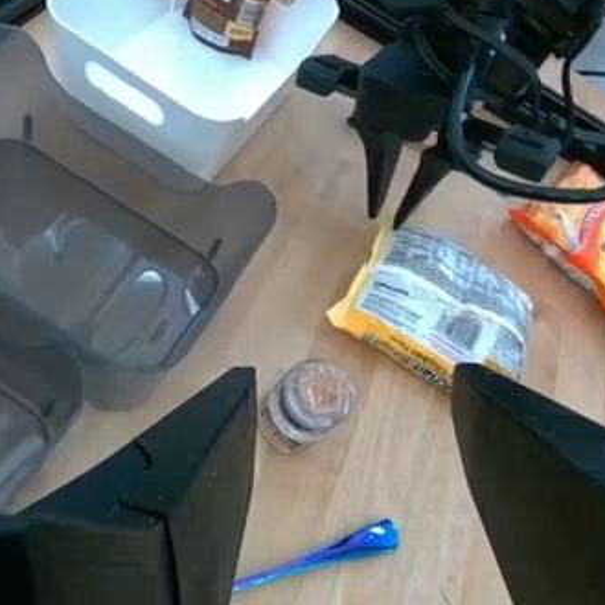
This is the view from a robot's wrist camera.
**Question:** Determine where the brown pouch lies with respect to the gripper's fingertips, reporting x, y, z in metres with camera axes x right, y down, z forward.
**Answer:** (-0.070, -0.238, 0.361)

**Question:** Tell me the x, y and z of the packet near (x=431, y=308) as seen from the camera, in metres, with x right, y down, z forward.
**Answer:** (0.090, 0.019, 0.397)

